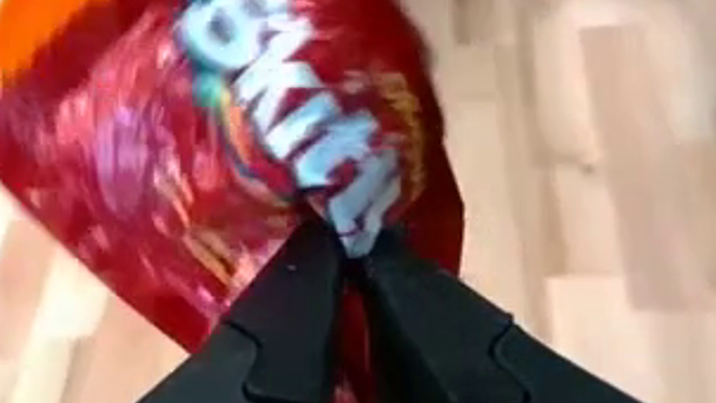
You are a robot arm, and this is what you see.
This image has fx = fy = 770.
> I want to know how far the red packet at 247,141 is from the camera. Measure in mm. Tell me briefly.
The red packet at 247,141 has a depth from the camera of 98 mm.
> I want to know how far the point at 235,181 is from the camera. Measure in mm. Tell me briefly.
The point at 235,181 has a depth from the camera of 101 mm.
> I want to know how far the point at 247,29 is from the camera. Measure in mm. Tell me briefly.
The point at 247,29 has a depth from the camera of 97 mm.
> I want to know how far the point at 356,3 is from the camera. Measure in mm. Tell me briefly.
The point at 356,3 has a depth from the camera of 98 mm.
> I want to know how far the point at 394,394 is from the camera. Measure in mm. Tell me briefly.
The point at 394,394 has a depth from the camera of 83 mm.
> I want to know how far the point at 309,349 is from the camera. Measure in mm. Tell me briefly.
The point at 309,349 has a depth from the camera of 70 mm.
